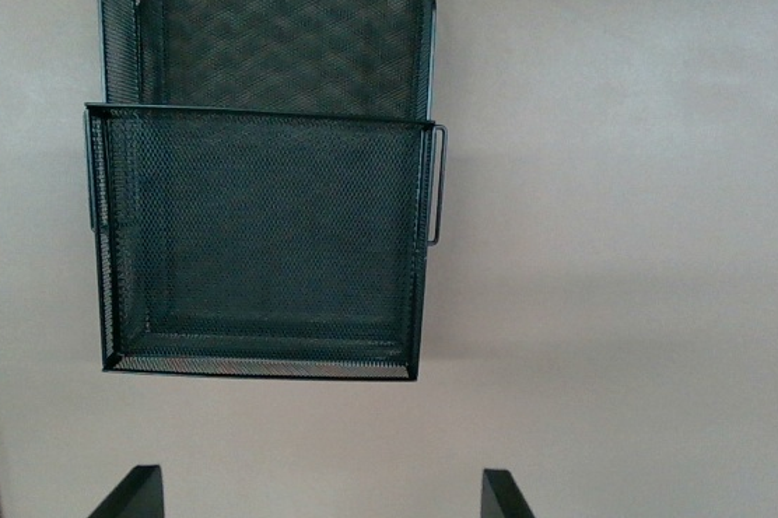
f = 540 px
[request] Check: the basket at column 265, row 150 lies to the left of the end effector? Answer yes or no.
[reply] Yes.
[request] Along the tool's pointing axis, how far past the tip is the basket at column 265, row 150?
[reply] 34.4 cm.
